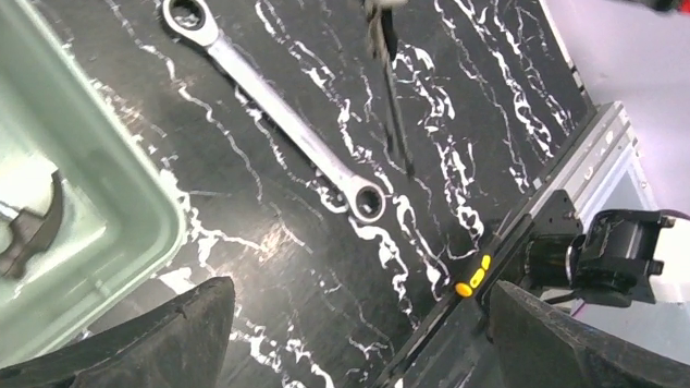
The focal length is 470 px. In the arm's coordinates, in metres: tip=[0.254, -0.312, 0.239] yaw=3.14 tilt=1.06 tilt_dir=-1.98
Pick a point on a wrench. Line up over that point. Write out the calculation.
Wrench: at (187, 16)
Where the gripper would land: (179, 272)
Gap right in the image ≈ 0.001 m
Gap up in the image ≈ 0.184 m
Image right, in the arm's axes = (cos(yaw), sin(yaw)) = (cos(3.14), sin(3.14)) = (-1.000, 0.002)
Image up, in the arm's axes = (-sin(yaw), cos(yaw)) = (-0.002, -1.000)
Move = gap right × image right + gap up × image up = 0.001 × (-1.000, 0.002) + 0.184 × (-0.002, -1.000) = (-0.001, -0.184) m
New position = tip + move = (0.254, -0.312) + (-0.001, -0.184) = (0.253, -0.496) m
Distance to move = √((-0.001)² + (-0.184)²) = 0.184 m
Lined up already (within 0.02 m)? 0.184 ≥ 0.02, so no
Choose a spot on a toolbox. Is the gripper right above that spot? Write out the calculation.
Toolbox: at (14, 120)
Where the gripper would land: (179, 272)
Gap right in the image ≈ -0.097 m
Gap up in the image ≈ 0.091 m
Image right, in the arm's axes = (cos(yaw), sin(yaw)) = (cos(3.14), sin(3.14)) = (-1.000, 0.002)
Image up, in the arm's axes = (-sin(yaw), cos(yaw)) = (-0.002, -1.000)
Move = gap right × image right + gap up × image up = -0.097 × (-1.000, 0.002) + 0.091 × (-0.002, -1.000) = (0.097, -0.091) m
New position = tip + move = (0.254, -0.312) + (0.097, -0.091) = (0.351, -0.403) m
Distance to move = √(0.097² + (-0.091)²) = 0.133 m
Lined up (within 0.02 m)? 0.133 ≥ 0.02, so no
